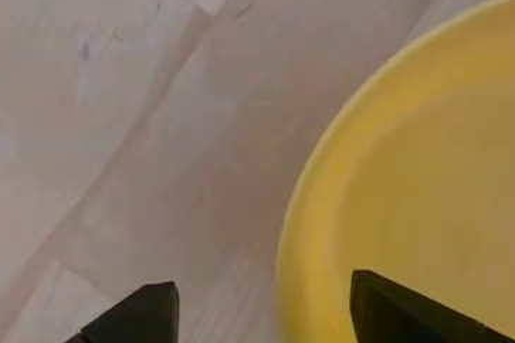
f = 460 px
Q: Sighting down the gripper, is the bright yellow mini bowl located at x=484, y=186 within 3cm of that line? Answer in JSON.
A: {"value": false}
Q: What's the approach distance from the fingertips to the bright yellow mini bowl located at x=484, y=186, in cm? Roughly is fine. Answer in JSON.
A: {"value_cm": 3}
